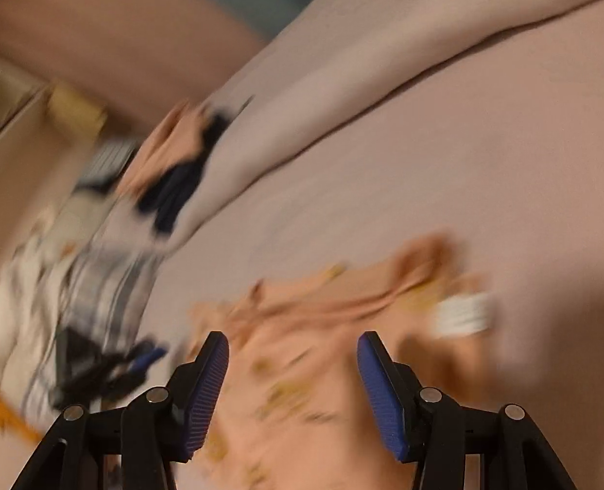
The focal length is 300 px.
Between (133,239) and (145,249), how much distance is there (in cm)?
5.2

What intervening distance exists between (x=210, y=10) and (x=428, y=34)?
1.06m

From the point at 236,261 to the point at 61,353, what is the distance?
29.2 centimetres

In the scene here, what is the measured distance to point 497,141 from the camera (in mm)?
185

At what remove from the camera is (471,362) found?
0.425 ft

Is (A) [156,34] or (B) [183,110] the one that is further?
(A) [156,34]

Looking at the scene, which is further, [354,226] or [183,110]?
[183,110]

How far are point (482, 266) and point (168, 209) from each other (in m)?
0.74

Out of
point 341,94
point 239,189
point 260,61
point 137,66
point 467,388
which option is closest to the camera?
point 467,388

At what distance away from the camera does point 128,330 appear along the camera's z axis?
0.76 meters

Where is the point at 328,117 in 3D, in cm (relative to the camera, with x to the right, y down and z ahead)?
(3.8, -18.1, 39.7)

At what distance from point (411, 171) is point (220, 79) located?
4.067ft

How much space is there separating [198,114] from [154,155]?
0.15 m

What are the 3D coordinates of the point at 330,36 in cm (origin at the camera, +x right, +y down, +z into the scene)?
(6.1, -43.0, 50.6)

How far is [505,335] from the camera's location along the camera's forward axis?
127 mm

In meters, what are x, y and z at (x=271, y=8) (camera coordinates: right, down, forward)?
(-0.107, -0.904, 0.879)

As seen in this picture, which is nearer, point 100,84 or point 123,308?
point 123,308

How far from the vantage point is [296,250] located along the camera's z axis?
0.33m

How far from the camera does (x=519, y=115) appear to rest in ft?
0.57

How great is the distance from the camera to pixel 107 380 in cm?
30.7

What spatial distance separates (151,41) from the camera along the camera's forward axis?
0.98 m

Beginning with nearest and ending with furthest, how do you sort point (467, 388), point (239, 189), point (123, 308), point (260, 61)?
point (467, 388)
point (239, 189)
point (123, 308)
point (260, 61)

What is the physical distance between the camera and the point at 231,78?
1139 mm
